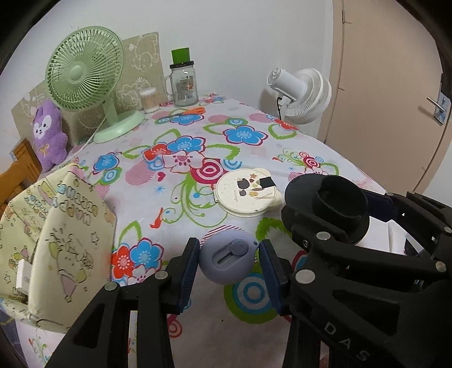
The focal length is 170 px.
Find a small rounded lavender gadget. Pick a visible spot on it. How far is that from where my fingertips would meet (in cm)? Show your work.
Where the fingertips would meet: pixel (227, 243), depth ≈ 13.1 cm
Small rounded lavender gadget: pixel (226, 254), depth ≈ 11.4 cm
Forward = object depth − fingertip depth = 11.4 − 13.1 = -1.7 cm
Right of the fingertips ≈ 0.0 cm
Down from the fingertips ≈ 0.4 cm
Straight-line distance = √(forward² + right² + down²) = √((-1.7)² + 0.0² + 0.4²) = 1.7 cm
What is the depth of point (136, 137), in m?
0.346
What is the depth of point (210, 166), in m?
0.254
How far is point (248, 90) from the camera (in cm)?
68.5
